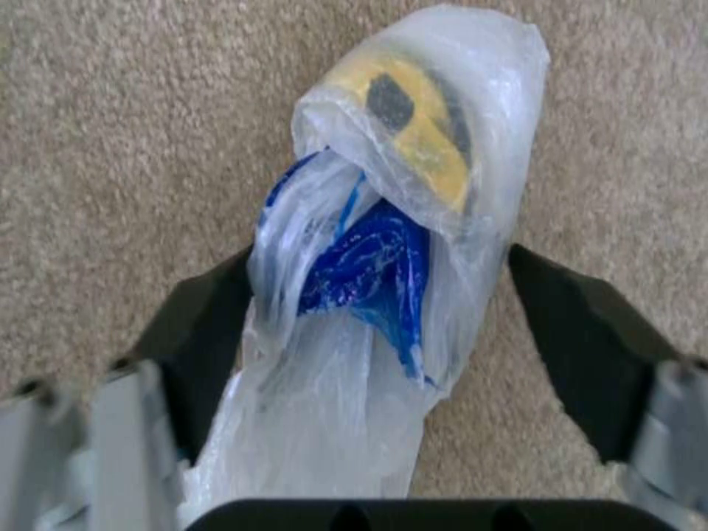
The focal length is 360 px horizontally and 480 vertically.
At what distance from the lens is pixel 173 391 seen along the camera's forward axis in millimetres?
78

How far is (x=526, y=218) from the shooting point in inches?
5.62

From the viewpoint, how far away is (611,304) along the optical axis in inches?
3.63

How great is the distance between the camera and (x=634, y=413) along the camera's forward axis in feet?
0.263

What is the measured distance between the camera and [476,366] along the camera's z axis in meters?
0.149

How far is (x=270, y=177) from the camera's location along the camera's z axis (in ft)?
0.459

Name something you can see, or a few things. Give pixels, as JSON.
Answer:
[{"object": "crumpled plastic bag", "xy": [390, 243]}]

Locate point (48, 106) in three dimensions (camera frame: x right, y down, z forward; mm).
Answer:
(-115, -45, 134)

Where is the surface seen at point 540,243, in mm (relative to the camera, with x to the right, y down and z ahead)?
(74, -6, 144)

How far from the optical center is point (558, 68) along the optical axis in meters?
0.140

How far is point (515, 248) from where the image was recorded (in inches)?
5.09
